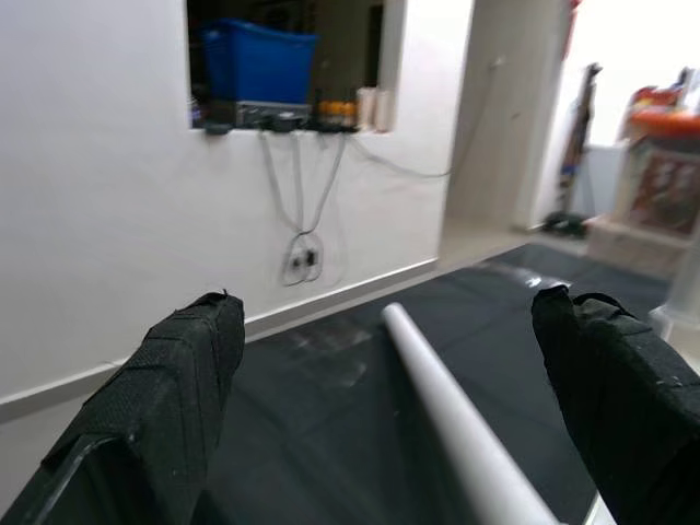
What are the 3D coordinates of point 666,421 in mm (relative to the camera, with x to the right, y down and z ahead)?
(44, 23, 62)

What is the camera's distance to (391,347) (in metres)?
0.510

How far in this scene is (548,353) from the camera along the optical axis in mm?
95

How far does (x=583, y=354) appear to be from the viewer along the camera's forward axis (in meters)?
0.081

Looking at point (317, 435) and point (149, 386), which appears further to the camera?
point (317, 435)

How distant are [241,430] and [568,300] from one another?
1.107 ft

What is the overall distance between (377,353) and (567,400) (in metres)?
0.416

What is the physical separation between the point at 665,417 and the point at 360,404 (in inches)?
14.53

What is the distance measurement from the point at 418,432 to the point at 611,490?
327 mm

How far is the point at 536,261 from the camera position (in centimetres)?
83.0

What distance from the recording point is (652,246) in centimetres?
111.2

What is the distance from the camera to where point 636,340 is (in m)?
0.074

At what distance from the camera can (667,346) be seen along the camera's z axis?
7.3 cm

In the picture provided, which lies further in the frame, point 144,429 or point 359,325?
point 359,325

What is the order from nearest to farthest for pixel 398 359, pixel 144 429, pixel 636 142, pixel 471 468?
pixel 144 429 → pixel 471 468 → pixel 398 359 → pixel 636 142

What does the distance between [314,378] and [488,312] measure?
0.287 metres

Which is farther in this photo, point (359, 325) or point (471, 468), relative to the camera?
point (359, 325)

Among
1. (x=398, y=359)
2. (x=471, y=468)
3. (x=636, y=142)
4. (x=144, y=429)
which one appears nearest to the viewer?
(x=144, y=429)

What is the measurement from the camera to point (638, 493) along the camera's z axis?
6.8cm

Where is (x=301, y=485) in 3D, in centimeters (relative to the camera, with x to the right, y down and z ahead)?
(-3.7, 16.6, 32.1)

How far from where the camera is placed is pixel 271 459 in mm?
341

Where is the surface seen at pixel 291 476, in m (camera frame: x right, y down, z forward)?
(-0.045, 0.163, 0.328)

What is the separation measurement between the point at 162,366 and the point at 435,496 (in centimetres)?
30.7
